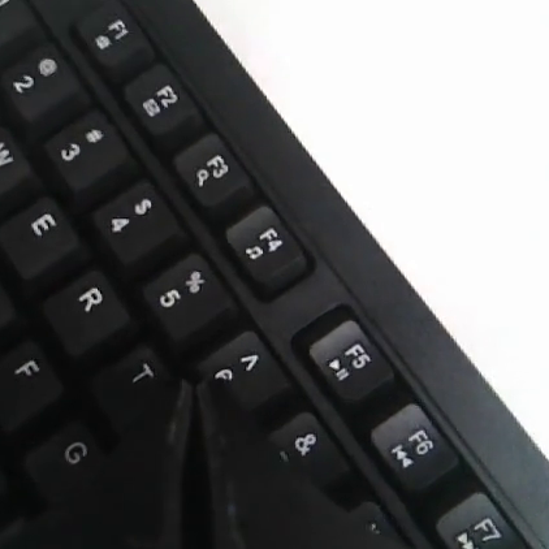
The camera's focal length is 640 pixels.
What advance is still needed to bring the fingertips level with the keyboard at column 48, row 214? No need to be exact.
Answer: 3 centimeters
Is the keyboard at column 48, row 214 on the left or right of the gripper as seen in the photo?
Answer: Left
